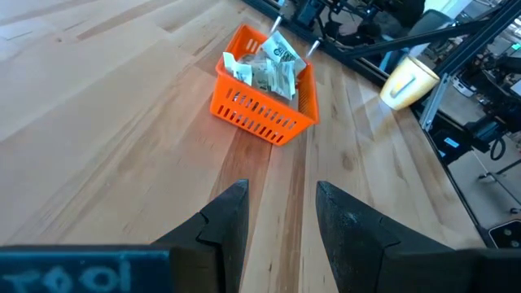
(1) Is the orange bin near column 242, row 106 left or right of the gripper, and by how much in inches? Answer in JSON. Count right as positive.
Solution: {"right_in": -1.2}
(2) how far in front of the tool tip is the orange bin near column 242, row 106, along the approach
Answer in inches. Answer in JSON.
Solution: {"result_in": 6.4}
